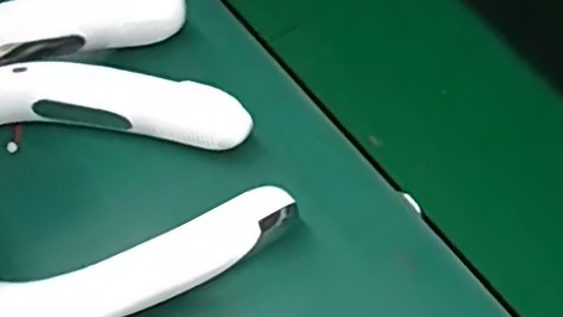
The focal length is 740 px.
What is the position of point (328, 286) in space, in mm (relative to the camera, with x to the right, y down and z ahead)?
(28, 78, 440)

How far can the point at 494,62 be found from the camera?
0.501 meters

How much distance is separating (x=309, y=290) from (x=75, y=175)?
0.163 metres

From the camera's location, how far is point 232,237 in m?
0.391

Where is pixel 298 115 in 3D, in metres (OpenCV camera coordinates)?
(0.011, -0.027, 0.468)

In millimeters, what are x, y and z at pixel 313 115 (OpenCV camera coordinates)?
(21, -27, 469)

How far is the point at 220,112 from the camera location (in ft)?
1.443

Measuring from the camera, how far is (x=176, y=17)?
0.481 metres

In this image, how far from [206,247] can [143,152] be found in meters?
0.102

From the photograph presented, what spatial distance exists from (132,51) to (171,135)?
7.4 cm

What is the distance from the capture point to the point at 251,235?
39.4cm

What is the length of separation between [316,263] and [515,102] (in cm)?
17.7

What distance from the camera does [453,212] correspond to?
1.646 ft

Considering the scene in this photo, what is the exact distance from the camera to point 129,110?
1.460 ft

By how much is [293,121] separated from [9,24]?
6.79 inches

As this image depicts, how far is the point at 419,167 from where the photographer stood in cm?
51.1

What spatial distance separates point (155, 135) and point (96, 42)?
0.070m

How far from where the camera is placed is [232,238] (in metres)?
0.391
